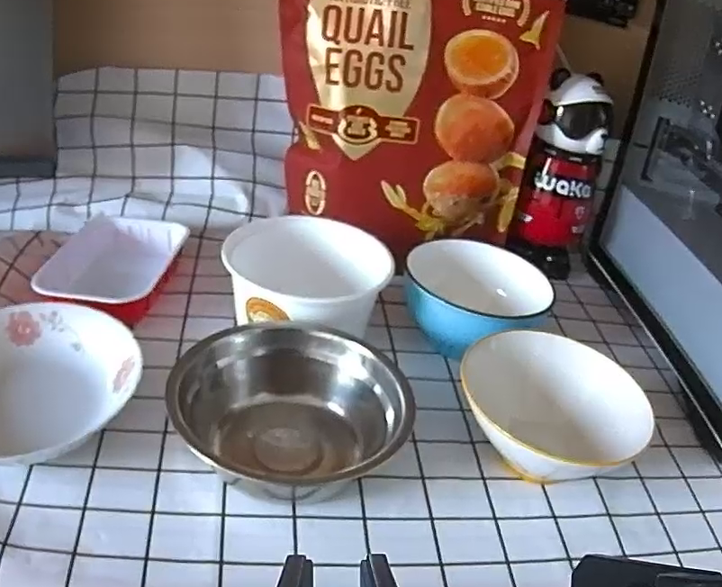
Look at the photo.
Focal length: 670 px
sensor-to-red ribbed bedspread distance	no red ribbed bedspread visible
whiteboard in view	false
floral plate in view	true
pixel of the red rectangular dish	column 112, row 265
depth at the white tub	64cm
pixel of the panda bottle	column 568, row 175
